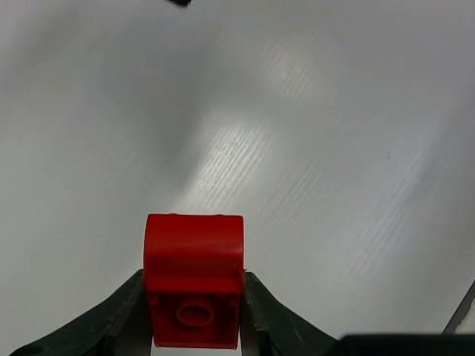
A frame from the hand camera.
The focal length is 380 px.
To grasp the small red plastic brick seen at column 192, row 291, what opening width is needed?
31 mm.

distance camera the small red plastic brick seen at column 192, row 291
120 mm.

